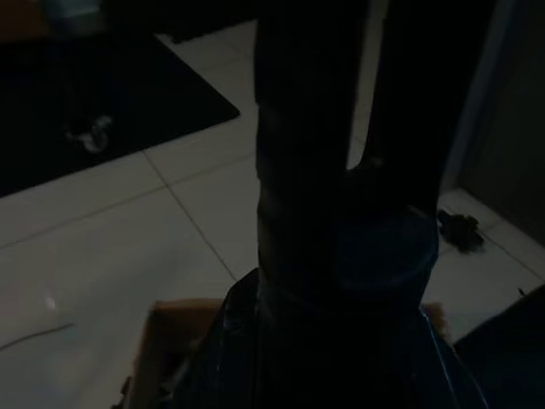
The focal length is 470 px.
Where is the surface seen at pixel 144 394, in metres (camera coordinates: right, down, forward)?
(-0.173, 0.257, 0.613)

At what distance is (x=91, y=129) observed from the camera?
4.200 ft

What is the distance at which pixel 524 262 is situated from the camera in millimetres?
921

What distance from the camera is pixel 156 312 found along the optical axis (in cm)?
67.9

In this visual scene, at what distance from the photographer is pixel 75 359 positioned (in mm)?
812

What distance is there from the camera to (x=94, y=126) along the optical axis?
1.279 meters

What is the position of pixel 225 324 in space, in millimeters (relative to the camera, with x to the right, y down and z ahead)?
(-8, 19, 73)

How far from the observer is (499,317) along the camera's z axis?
824 millimetres

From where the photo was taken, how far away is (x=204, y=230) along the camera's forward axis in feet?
3.387

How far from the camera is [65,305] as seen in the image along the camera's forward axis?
2.932ft

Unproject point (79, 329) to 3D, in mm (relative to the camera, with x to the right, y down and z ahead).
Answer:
(-362, 233, 856)

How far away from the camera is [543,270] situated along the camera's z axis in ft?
2.969
